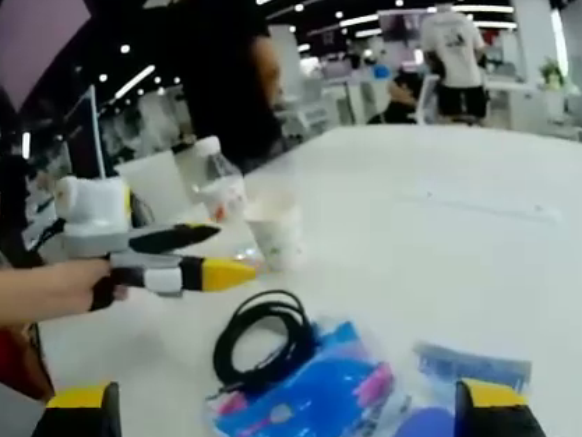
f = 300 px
(1) Is the spot at (359,178) nearer the camera than the spot at (268,367) is?
Solution: no
(2) Estimate how far the spot at (462,293) lies from the spot at (510,260) in the physical scene.
Solution: 9.0 cm
(3) Please determine how far apart the spot at (150,334) and the spot at (87,370) are.
Solution: 10.7 cm
